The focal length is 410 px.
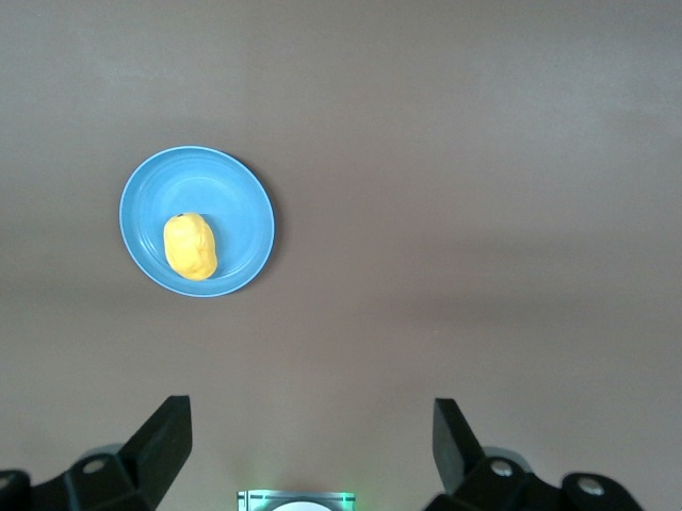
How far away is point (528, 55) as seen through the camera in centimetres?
50.5

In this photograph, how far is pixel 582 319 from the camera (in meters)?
0.601

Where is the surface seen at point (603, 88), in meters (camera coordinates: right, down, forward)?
(0.329, -0.213, 0.517)

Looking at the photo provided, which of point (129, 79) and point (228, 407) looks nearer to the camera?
point (129, 79)

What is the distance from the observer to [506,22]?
1.622 feet

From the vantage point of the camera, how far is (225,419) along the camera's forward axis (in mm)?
633

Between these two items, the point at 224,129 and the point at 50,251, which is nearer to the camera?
the point at 224,129

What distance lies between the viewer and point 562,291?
1.929 ft

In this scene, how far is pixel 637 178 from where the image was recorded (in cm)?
54.8

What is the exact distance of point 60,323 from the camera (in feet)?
1.916

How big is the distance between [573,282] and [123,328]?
649 mm

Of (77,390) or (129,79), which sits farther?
(77,390)

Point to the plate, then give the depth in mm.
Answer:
[240, 203], 541 mm

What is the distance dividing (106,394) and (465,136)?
2.086 ft

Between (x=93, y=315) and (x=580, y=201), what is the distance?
2.282ft

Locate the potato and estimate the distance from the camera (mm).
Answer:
(192, 246), 512 mm

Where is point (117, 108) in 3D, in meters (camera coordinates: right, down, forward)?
(-0.282, -0.186, 0.510)

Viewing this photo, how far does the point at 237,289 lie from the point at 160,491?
43.8 cm

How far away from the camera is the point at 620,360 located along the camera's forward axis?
620 millimetres
